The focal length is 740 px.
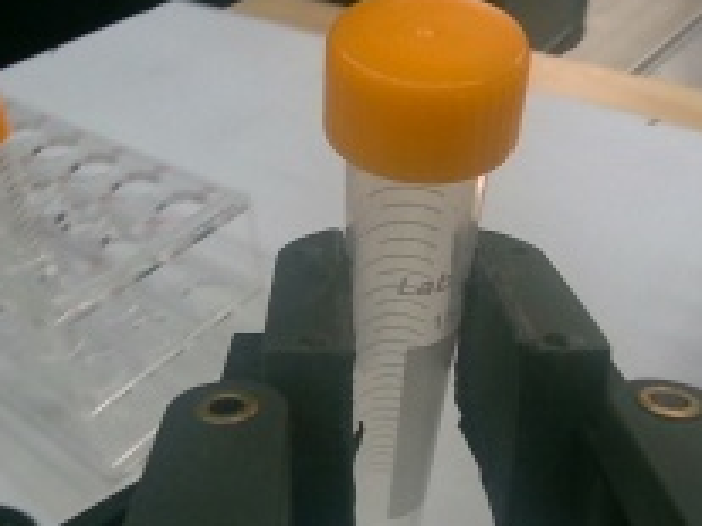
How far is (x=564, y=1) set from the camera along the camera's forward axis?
6.326 ft

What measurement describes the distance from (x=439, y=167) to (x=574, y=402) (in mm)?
26

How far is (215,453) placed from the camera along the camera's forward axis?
0.060m

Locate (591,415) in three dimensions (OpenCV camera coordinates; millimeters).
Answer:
(24, 15, 71)

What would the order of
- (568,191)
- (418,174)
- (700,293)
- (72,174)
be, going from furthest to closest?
1. (568,191)
2. (700,293)
3. (72,174)
4. (418,174)

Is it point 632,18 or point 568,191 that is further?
point 632,18

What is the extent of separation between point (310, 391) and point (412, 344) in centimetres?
2.1

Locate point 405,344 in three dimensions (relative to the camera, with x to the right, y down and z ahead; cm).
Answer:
(0.6, 1.0, 8.7)

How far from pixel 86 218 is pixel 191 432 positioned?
8.04 inches

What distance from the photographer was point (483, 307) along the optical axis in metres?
0.084

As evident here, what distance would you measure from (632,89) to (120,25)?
0.386m

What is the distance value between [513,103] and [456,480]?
191 millimetres

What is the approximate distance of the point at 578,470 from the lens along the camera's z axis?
74mm

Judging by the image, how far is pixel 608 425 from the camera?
69 mm

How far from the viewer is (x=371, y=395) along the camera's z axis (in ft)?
0.312

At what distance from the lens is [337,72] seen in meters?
0.069

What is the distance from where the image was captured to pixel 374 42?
0.226 feet

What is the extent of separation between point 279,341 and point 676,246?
1.003 ft

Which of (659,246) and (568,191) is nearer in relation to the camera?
(659,246)

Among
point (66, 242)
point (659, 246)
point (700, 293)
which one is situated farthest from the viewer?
point (659, 246)

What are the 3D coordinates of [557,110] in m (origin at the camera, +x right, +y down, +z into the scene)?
(0.123, -0.090, 0.444)

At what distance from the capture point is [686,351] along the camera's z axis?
11.06 inches

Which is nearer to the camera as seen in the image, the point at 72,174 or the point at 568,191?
the point at 72,174
